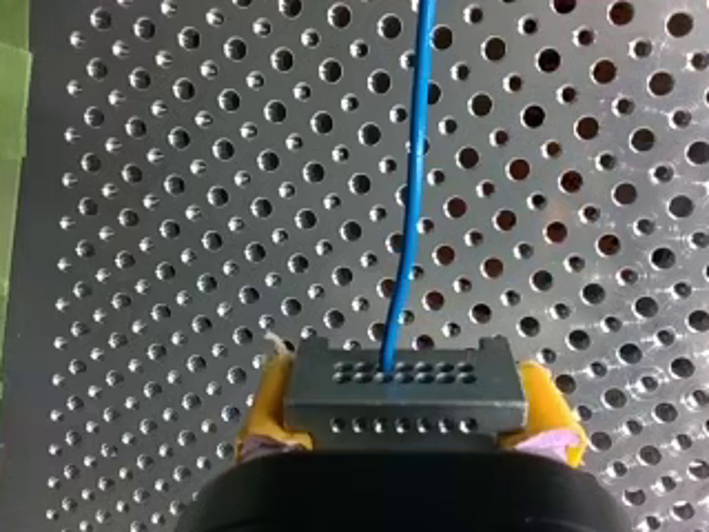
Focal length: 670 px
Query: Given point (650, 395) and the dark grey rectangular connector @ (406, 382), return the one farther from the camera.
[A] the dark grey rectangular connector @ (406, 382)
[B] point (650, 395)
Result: B
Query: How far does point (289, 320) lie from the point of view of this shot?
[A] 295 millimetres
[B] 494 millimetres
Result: A
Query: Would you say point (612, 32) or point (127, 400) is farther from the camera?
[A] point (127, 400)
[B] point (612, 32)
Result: A
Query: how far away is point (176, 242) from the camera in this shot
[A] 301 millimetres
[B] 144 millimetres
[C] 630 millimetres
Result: A
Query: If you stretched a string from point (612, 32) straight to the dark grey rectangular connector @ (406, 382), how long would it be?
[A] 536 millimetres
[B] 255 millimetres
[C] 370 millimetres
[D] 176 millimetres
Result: D
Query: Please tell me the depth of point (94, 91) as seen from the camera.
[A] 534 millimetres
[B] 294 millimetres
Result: B
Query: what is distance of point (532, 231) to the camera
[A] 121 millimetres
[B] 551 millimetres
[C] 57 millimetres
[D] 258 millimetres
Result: D
